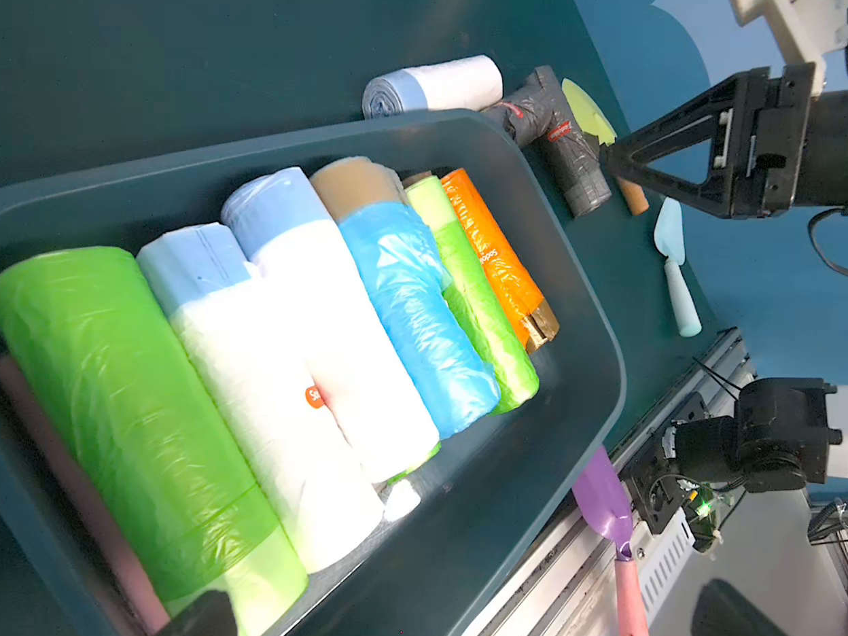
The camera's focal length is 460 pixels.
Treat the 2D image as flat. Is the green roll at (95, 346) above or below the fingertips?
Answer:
In the 2D image, the green roll at (95, 346) is above the fingertips.
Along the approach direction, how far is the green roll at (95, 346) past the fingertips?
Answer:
0.073 m.
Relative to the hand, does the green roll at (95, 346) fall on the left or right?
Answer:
The answer is left.
